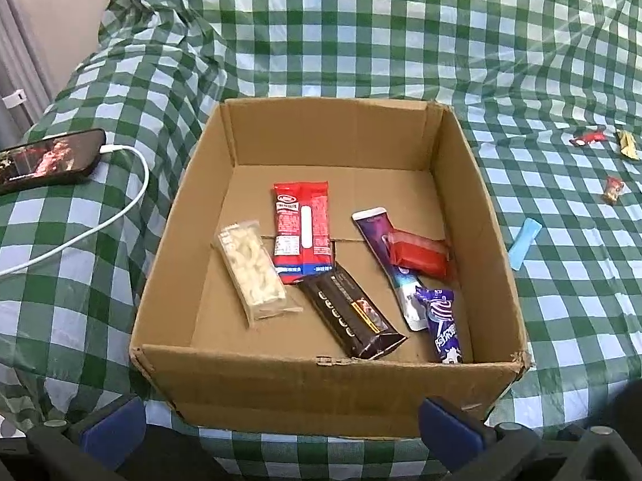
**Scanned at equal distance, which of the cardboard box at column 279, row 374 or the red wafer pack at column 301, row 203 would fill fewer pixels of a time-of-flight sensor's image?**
the red wafer pack

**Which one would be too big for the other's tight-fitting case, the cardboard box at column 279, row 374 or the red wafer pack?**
the cardboard box

